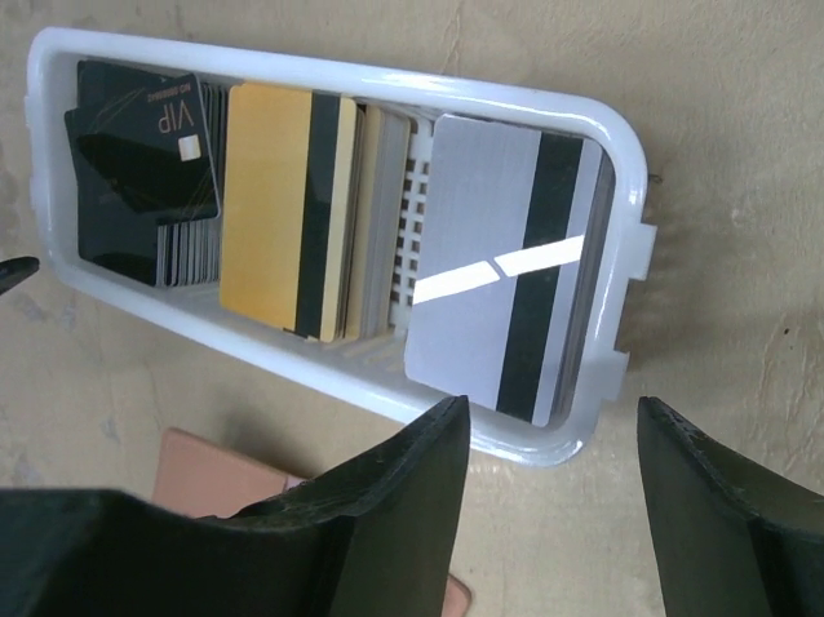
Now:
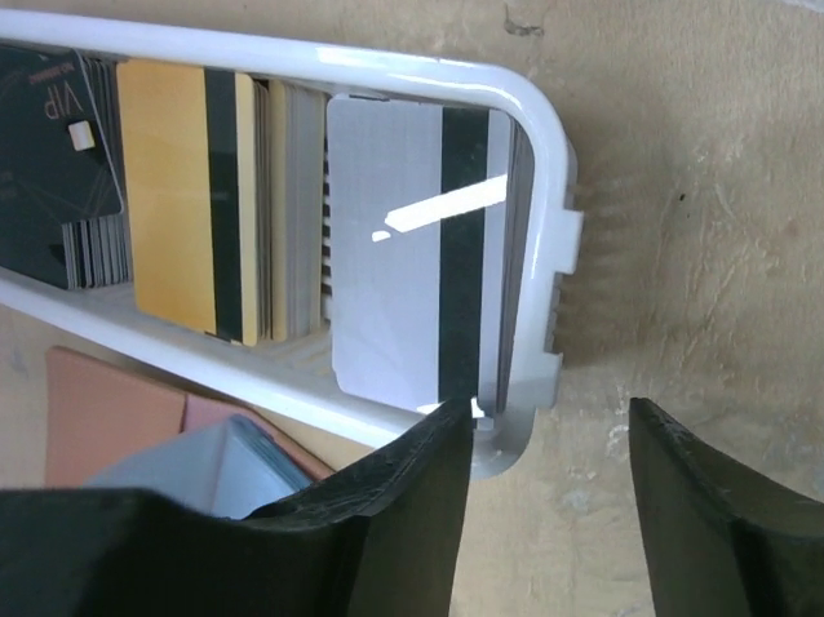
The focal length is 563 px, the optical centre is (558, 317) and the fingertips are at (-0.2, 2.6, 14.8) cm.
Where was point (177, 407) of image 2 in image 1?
[276, 484]
